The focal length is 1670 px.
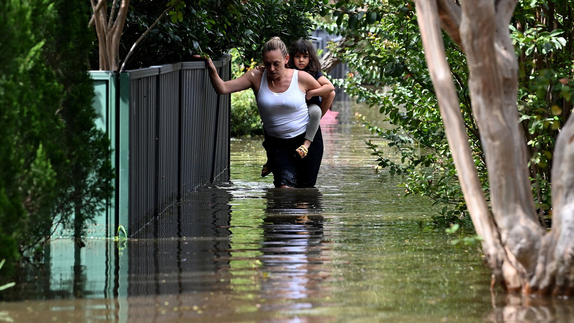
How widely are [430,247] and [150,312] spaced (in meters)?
4.17

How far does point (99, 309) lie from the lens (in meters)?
9.04

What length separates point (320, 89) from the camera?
1877cm

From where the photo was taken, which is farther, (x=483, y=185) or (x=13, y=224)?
(x=483, y=185)

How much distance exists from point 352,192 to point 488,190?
16.2 ft

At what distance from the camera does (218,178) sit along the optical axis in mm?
21781

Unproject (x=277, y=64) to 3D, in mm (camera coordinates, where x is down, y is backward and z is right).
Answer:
(-1038, -17797, -106)

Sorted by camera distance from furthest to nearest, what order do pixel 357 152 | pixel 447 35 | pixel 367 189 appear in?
pixel 357 152
pixel 367 189
pixel 447 35

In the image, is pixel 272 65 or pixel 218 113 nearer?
pixel 272 65

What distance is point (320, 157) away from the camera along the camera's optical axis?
63.6ft

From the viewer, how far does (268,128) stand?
1883 centimetres

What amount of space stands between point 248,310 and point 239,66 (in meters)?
31.4

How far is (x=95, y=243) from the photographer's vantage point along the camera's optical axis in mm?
12437

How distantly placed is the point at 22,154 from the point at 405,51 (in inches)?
195

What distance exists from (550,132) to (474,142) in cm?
127

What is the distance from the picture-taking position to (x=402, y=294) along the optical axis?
32.3 ft

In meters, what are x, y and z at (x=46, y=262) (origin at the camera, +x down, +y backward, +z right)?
(0.68, -11.27, -1.63)

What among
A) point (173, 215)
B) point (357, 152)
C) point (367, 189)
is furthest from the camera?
point (357, 152)

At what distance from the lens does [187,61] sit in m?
17.8

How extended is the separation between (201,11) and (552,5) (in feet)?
14.1

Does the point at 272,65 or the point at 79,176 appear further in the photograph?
the point at 272,65

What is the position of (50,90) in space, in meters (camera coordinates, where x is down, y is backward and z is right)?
(-0.44, -10.44, -1.49)

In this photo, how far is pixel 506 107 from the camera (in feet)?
31.2
